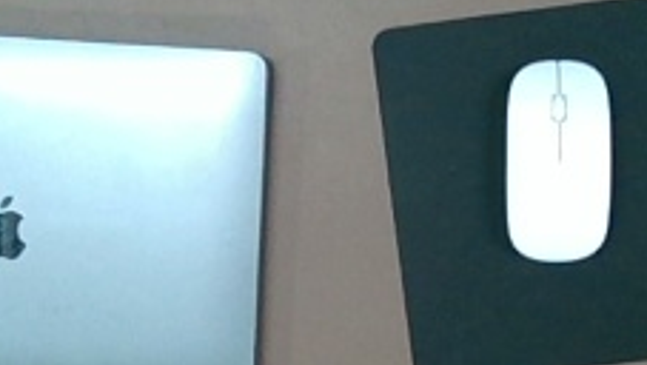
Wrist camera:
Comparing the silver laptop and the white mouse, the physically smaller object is the white mouse.
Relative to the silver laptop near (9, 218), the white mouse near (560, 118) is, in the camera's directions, 31.6 centimetres right, 5.5 centimetres up and 1.5 centimetres back.
